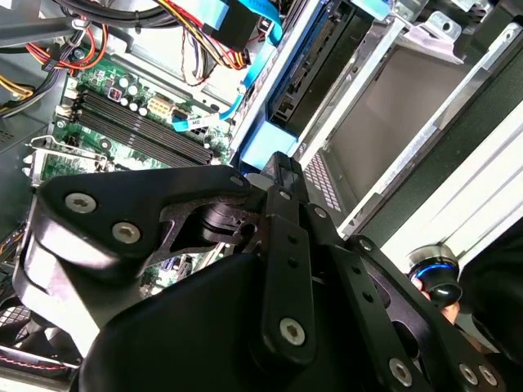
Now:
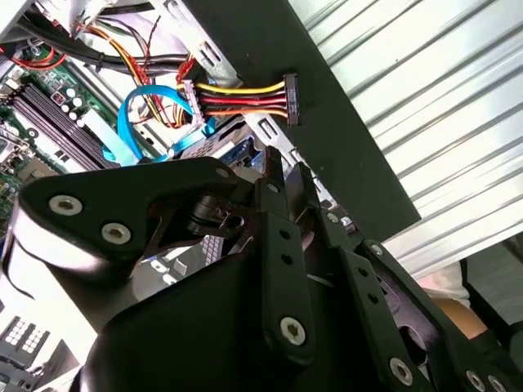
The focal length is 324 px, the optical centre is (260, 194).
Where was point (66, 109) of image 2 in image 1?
[125, 102]
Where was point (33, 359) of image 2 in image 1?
hidden
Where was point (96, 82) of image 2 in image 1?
[143, 65]
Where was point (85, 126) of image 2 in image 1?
[148, 112]
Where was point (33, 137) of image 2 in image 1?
[107, 149]
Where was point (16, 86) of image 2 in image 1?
[74, 95]
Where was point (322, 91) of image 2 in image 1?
out of view
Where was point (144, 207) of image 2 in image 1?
on the gripper
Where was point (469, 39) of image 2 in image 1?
out of view
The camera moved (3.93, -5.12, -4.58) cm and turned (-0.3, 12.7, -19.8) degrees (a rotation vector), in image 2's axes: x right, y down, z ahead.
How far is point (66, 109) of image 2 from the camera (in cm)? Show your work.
In image 1: (125, 102)
Lens distortion: small
With the camera's turn undone = (125, 102) rotated by (0.3, -12.7, 19.8) degrees = (79, 31)
Parallax in y = 31 - 109 = -78 px
Pixels from centre = 31 - 194 = -163 px
Depth = (focal length * move down - pixels from centre * move ahead) / parallax = (324 * (-5.12) - (-163) * (-4.58)) / (-78) = (-1658.88 - 746.54) / (-78) = -2405.42 / (-78) = 30.8 cm
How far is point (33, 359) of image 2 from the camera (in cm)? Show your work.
In image 1: hidden, so can't triangulate
Depth by eye ≈ 37.0 cm
